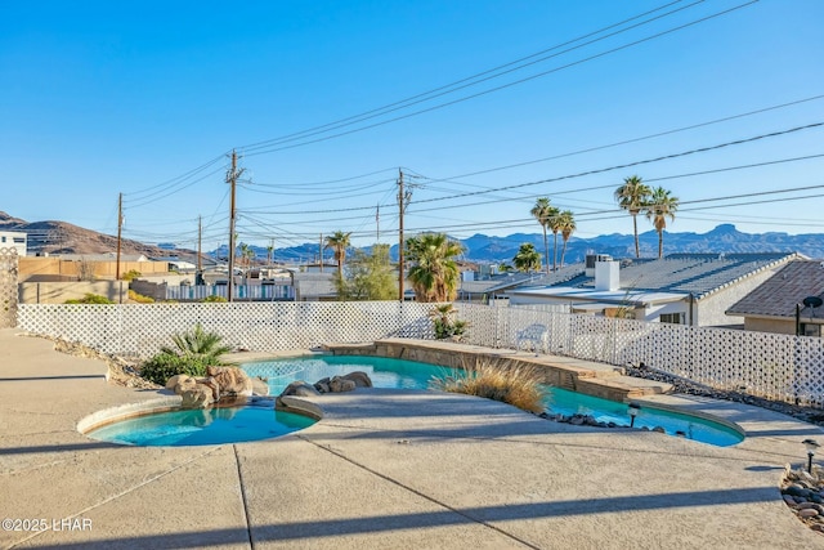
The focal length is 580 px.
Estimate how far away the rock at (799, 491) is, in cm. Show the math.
Edges: (782, 487), (814, 493)
Physical size ≈ 30.3 cm
Apparent size = √((814 − 782)² + (493 − 487)²) = 33 px
Distance = focal length × physical size ÷ apparent size = 580 × 30.3 ÷ 33 = 532.5 cm
